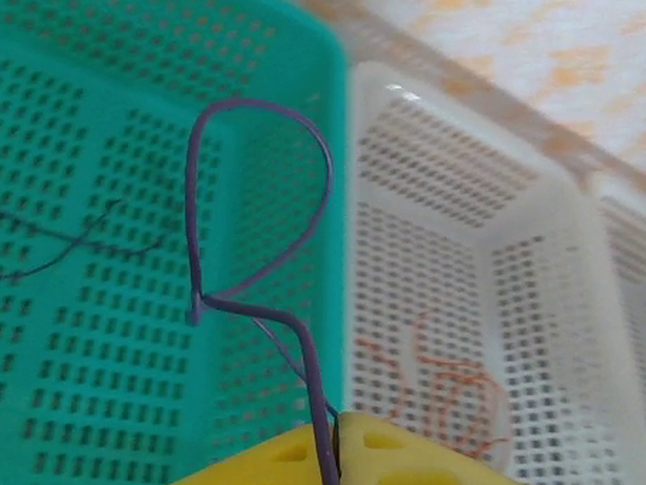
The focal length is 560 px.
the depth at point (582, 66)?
approx. 0.472 m
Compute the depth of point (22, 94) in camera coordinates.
approx. 0.353 m
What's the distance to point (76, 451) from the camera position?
approx. 0.288 m
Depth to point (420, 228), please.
approx. 0.508 m
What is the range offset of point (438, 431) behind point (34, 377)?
approx. 0.132 m
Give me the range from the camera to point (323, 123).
approx. 0.349 m
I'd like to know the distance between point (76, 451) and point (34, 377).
approx. 0.044 m
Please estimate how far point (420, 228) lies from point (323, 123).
approx. 0.193 m
